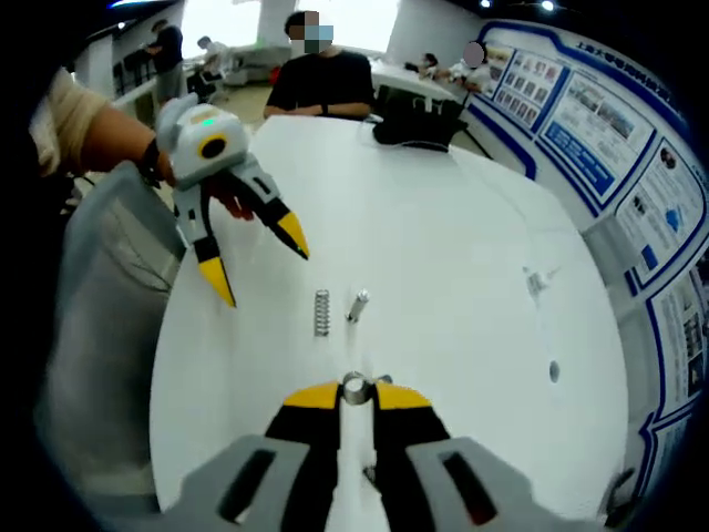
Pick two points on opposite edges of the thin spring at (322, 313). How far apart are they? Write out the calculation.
Real size ≈ 5.3 cm
Opposite edges: (322, 289), (322, 336)
Size in pixels = 336 - 289 = 47 px
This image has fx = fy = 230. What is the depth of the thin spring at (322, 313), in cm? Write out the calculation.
Depth = focal length × real size / size in pixels = 230 × 5.3 / 47 = 25.9 cm
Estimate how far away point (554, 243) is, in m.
0.485
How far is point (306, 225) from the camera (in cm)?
32.5
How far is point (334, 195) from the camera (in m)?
0.372
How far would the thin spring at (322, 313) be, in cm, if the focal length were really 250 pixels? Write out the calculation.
Depth = focal length × real size / size in pixels = 250 × 5.3 / 47 = 28.2 cm
